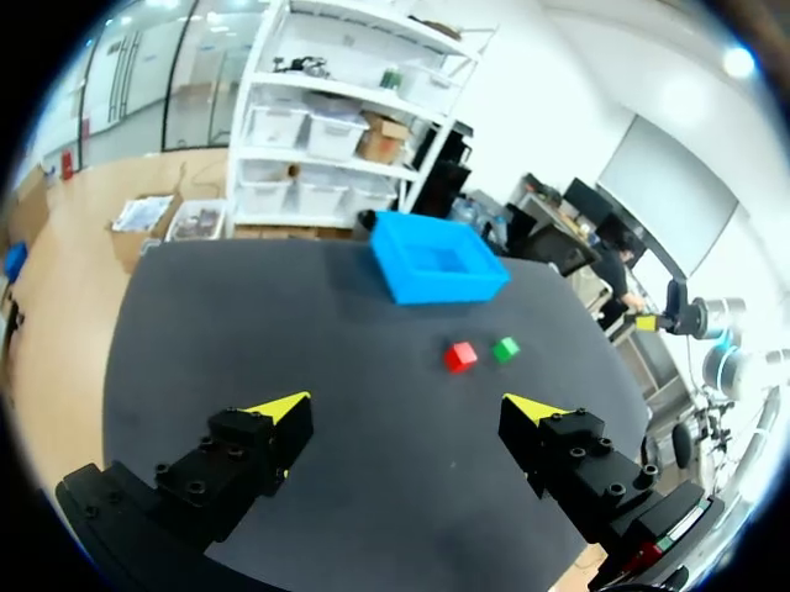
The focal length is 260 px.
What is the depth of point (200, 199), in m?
1.37
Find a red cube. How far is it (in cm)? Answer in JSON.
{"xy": [459, 358], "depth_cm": 34.5}
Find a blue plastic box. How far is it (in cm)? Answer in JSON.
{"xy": [435, 259], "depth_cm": 53.9}
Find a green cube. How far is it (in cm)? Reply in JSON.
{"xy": [506, 350], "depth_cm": 39.9}
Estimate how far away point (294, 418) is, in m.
0.09
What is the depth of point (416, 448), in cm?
25.9
